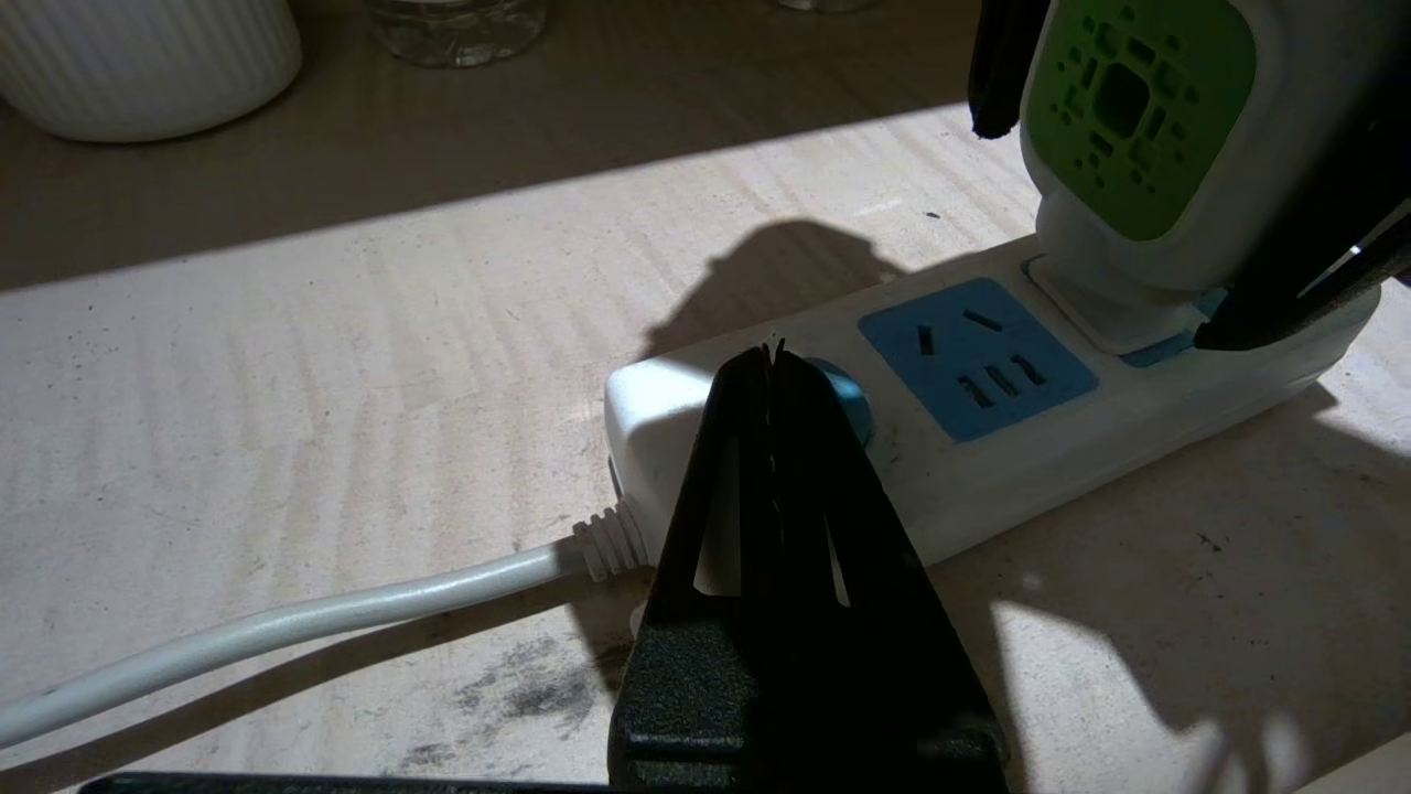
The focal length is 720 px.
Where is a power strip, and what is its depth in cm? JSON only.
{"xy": [1021, 417], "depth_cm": 12.4}
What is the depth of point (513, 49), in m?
0.249
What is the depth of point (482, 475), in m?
0.147
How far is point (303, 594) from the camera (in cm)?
13.1
